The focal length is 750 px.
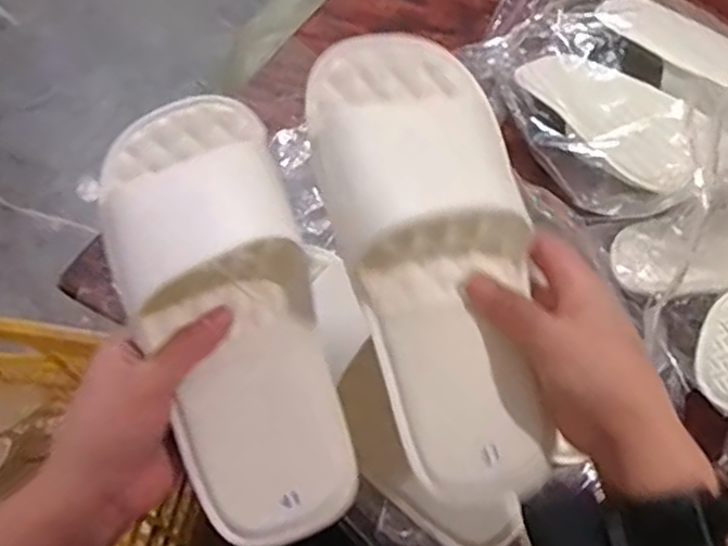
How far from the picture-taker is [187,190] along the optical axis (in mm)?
426

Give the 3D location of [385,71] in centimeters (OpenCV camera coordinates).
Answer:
(1.2, -11.2, 41.7)

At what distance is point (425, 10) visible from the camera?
775mm

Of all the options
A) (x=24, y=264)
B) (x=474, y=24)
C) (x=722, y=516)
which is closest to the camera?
(x=722, y=516)

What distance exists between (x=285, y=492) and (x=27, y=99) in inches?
67.67

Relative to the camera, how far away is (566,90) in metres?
0.629

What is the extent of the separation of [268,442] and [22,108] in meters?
1.692

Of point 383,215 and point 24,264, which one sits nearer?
point 383,215

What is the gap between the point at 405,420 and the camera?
0.404 metres

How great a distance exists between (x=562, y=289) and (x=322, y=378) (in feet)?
0.465

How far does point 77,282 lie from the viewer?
0.601m

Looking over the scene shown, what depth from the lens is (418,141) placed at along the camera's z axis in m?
0.369

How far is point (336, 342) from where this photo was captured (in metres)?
0.482

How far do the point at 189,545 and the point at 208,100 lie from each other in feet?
2.663

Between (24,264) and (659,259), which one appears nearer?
(659,259)

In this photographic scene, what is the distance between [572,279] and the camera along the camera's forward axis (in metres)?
0.388

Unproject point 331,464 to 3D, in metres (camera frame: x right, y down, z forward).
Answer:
(-0.017, 0.103, 0.409)

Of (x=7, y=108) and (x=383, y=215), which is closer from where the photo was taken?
(x=383, y=215)

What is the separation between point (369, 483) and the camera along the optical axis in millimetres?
517

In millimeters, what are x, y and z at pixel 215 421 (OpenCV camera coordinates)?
(-78, 79, 408)

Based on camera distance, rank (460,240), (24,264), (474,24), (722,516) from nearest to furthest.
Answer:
(722,516), (460,240), (474,24), (24,264)

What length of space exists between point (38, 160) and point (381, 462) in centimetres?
163.3

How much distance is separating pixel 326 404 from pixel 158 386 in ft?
0.288
